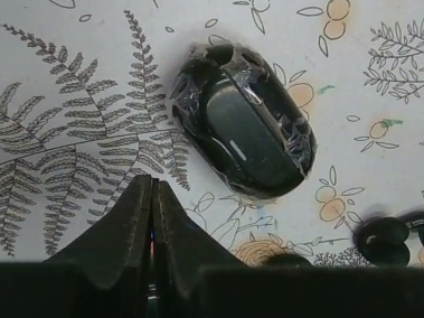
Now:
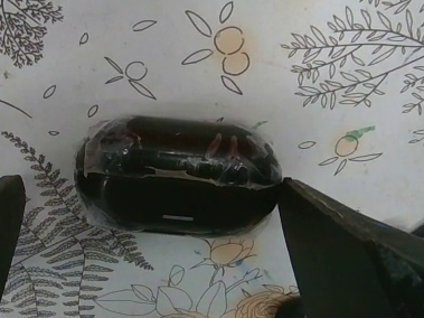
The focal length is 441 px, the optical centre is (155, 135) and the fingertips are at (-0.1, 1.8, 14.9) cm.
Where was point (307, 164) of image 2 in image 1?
[346, 134]
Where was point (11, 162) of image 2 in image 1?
[118, 42]
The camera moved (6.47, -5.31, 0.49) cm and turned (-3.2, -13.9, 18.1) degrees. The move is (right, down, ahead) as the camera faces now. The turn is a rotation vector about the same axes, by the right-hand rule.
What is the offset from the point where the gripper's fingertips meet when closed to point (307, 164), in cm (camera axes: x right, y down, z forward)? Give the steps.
Match in image 1: (346, 134)
Lens distortion: small
With the camera's turn undone = (346, 134) rotated by (3.2, 13.9, -18.1) degrees = (475, 20)
Shift in x = 475 - 307 = 168 px
Pixels from centre = 475 - 155 = 320 px
Depth = (focal length × move right - pixels from centre × move ahead) / shift = (441 × 6.47 - 320 × 0.49) / 168 = (2853.27 - 156.8) / 168 = 2696.47 / 168 = 16.1 cm
Right of the camera = (x - centre x) × depth / focal length = (307 - 155) × 16.1 / 441 = 5.5 cm
Down from the camera = (y - centre y) × depth / focal length = (164 - 135) × 16.1 / 441 = 1.1 cm
Offset = (right, down, depth) - fingertips = (5.5, 1.1, 16.1) - (-0.1, 1.8, 14.9) = (5.6, -0.7, 1.2) cm
Between the fingers? no
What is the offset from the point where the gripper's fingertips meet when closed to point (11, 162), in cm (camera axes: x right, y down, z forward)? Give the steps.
Match in image 1: (118, 42)
Lens distortion: small
With the camera's turn undone = (118, 42) rotated by (3.2, 13.9, -18.1) degrees = (192, 16)
Shift in x = 192 - 11 = 181 px
Pixels from centre = 192 - 155 = 37 px
Depth = (focal length × move right - pixels from centre × move ahead) / shift = (441 × 6.47 - 37 × 0.49) / 181 = (2853.27 - 18.13) / 181 = 2835.14 / 181 = 15.7 cm
Right of the camera = (x - centre x) × depth / focal length = (11 - 155) × 15.7 / 441 = -5.1 cm
Down from the camera = (y - centre y) × depth / focal length = (162 - 135) × 15.7 / 441 = 1.0 cm
Offset = (right, down, depth) - fingertips = (-5.1, 1.0, 15.7) - (-0.1, 1.8, 14.9) = (-5.0, -0.8, 0.8) cm
Between the fingers? maybe
